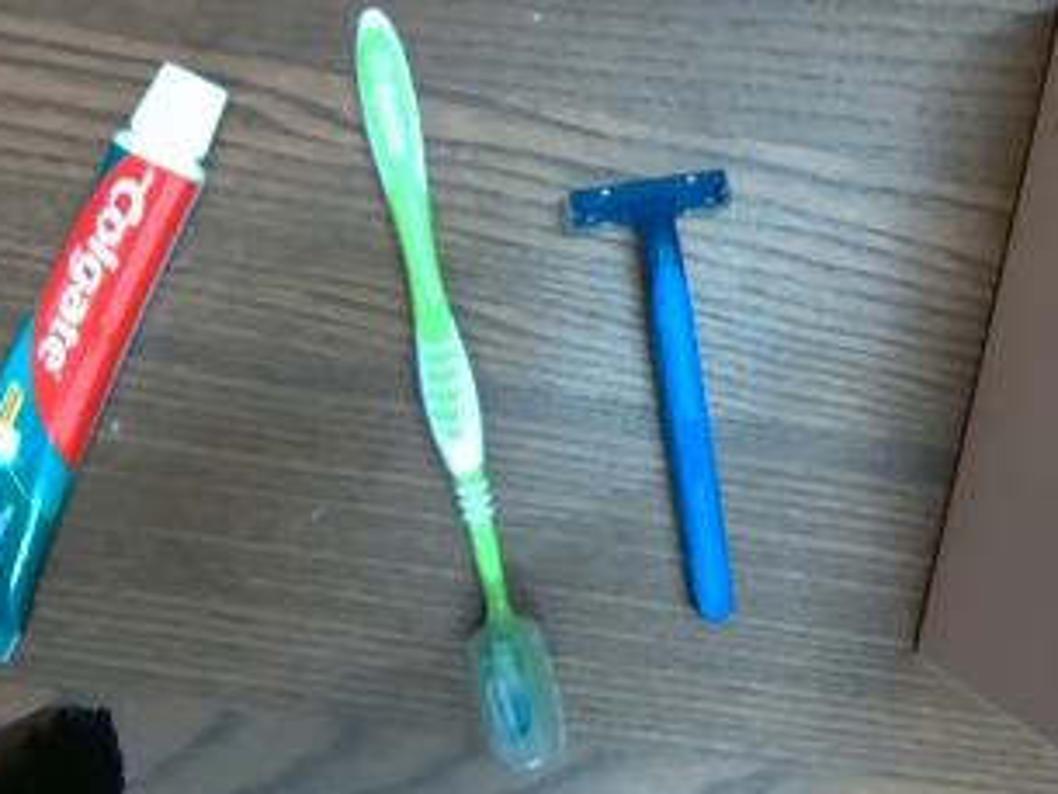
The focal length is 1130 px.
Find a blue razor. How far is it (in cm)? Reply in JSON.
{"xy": [650, 202], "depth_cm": 28.1}
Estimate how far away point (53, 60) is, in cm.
27.2
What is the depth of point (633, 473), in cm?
29.3
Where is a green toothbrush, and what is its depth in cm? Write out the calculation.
Position in the image: (518, 688)
Opposite edges: (383, 17), (533, 768)
Span in the image = √((533 − 383)² + (768 − 17)²) = 766 px
Actual span ≈ 18.6 cm
Distance from the camera = focal length × actual span ÷ span in the image = 1130 × 18.6 ÷ 766 = 27.4 cm
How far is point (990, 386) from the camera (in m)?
0.29
